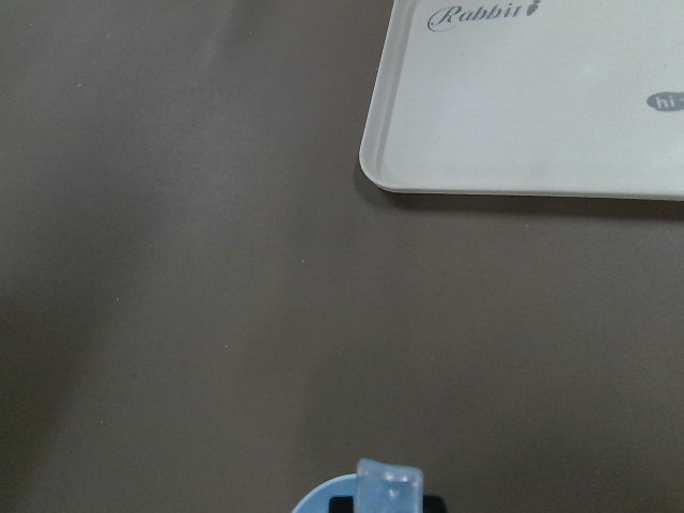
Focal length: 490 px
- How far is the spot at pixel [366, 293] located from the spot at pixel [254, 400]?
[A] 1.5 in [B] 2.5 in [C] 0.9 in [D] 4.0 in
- [D] 4.0 in
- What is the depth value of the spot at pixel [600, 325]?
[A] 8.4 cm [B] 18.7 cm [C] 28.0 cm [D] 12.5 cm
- [C] 28.0 cm
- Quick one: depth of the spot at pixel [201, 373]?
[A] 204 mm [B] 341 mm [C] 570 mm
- [B] 341 mm
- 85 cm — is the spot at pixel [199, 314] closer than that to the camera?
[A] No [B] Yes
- [B] Yes
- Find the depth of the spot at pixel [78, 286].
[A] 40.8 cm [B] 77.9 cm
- [A] 40.8 cm
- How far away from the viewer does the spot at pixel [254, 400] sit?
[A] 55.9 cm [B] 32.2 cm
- [B] 32.2 cm
